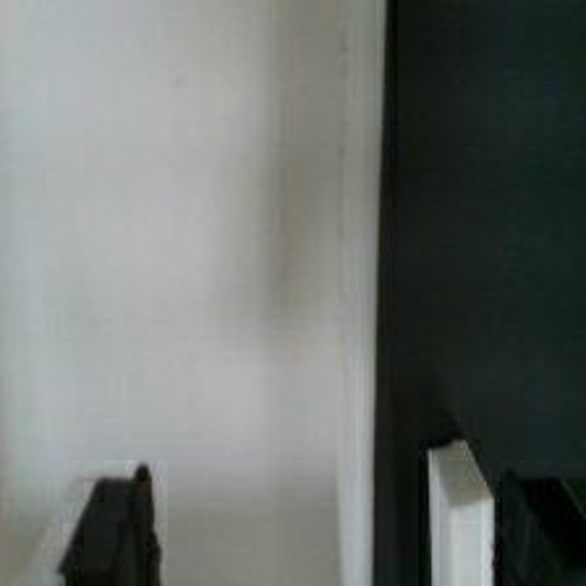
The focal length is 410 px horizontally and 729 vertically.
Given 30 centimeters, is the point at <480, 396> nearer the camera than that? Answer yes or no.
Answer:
yes
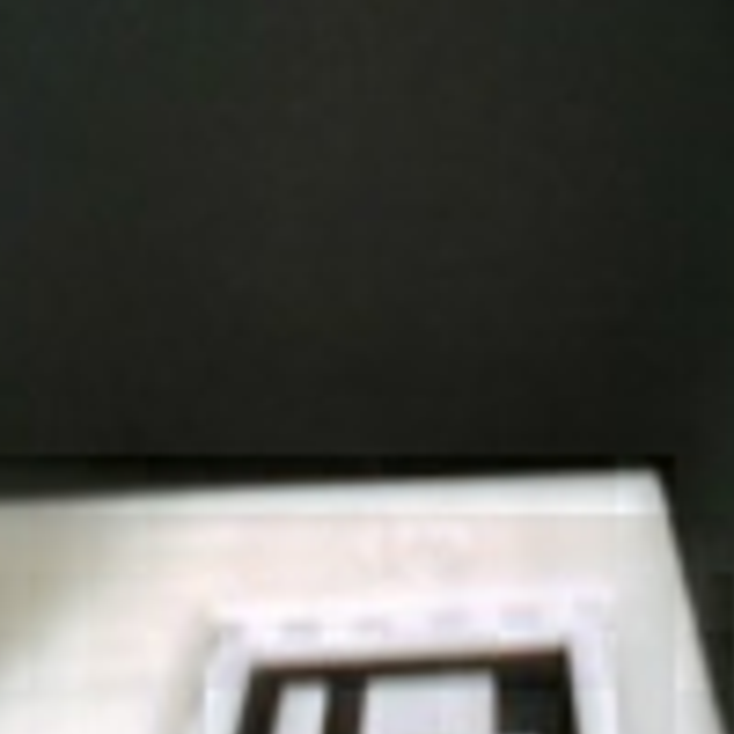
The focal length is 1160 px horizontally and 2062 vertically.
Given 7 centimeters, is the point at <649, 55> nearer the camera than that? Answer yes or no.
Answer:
no
